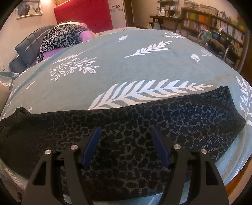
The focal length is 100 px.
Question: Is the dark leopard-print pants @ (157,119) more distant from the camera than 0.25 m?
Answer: Nope

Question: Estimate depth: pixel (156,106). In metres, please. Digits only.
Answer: 0.141

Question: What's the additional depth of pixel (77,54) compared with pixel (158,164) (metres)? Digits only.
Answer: 0.355

